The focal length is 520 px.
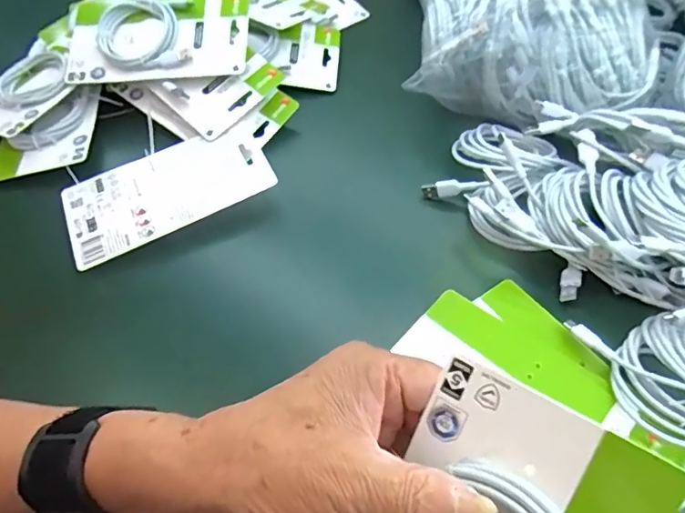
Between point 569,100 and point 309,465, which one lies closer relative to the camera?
point 309,465

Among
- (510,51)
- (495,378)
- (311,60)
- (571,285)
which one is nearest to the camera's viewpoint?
(495,378)

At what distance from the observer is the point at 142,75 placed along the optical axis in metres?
0.510

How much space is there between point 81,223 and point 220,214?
126 mm

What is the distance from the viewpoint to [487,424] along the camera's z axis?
228mm

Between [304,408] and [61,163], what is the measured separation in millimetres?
404

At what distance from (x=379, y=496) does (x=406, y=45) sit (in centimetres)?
53.6

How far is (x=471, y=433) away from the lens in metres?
0.231

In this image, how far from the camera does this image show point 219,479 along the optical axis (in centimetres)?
20.9

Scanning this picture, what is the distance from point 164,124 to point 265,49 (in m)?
0.133

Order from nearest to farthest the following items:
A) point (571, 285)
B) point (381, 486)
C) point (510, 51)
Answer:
point (381, 486) < point (571, 285) < point (510, 51)

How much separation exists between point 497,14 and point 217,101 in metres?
0.269

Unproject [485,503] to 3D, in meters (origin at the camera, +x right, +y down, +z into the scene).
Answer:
(0.057, 0.098, 0.205)

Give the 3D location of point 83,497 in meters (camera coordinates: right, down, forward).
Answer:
(-0.118, 0.110, 0.235)

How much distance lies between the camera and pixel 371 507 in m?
0.207

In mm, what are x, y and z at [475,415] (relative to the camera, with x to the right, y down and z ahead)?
(59, 71, 230)

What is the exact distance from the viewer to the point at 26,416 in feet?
0.888

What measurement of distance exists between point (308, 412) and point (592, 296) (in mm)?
275

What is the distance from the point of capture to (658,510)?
19.2cm

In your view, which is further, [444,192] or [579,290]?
[444,192]

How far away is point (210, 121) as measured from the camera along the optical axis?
0.499 m

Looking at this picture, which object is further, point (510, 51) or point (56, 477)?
point (510, 51)

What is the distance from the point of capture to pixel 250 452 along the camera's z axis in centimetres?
21.2
